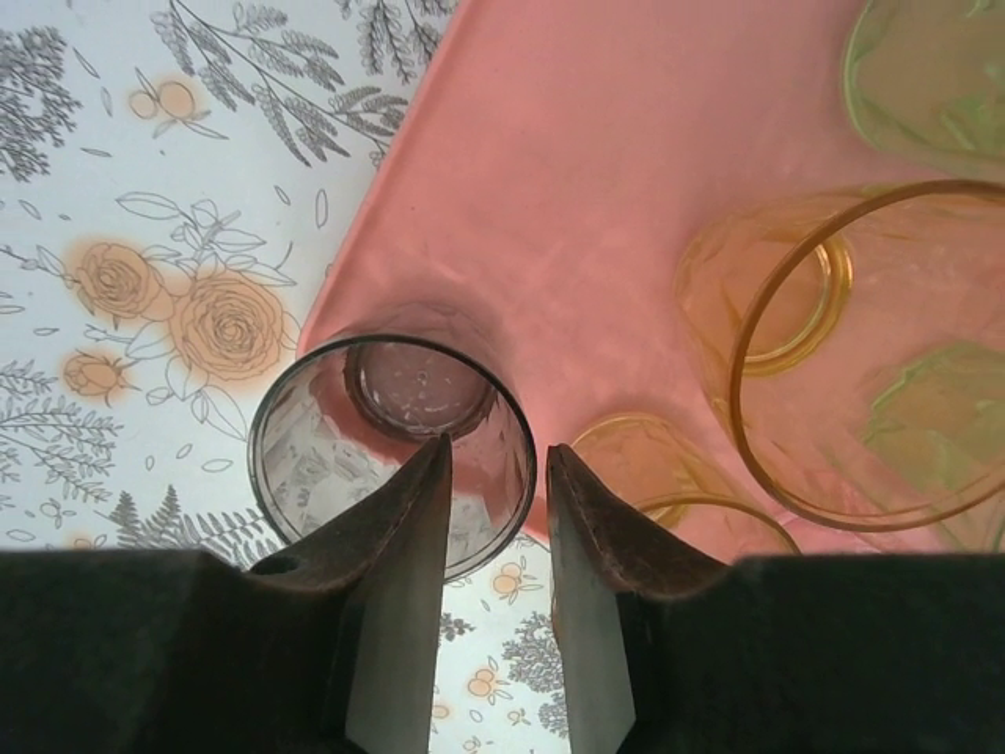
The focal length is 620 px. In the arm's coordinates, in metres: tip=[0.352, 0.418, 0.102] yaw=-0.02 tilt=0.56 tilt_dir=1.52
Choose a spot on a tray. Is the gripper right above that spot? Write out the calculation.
Tray: pixel (597, 173)
Where the gripper would land: (498, 368)
Offset right in the picture ≈ 0.034 m
Offset up in the picture ≈ 0.065 m
Picture right, in the arm's axes = (cos(yaw), sin(yaw)) = (cos(-0.02), sin(-0.02)) = (1.000, -0.020)
Picture up, in the arm's axes = (-sin(yaw), cos(yaw)) = (0.020, 1.000)
Move = offset right * picture right + offset up * picture up = 0.034 * (1.000, -0.020) + 0.065 * (0.020, 1.000) = (0.035, 0.064) m
Goal = tip + move = (0.352, 0.418) + (0.035, 0.064) = (0.387, 0.482) m
Distance to move = sqrt(0.035^2 + 0.064^2) = 0.073 m
Lined up (within 0.02 m)? 0.073 >= 0.02, so no
